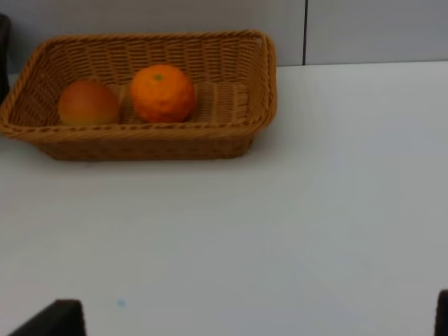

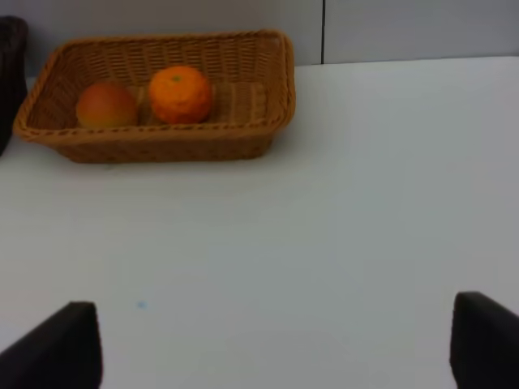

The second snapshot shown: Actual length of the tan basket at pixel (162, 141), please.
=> 12 inches
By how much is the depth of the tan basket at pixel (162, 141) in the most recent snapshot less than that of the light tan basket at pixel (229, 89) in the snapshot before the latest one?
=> 5 inches
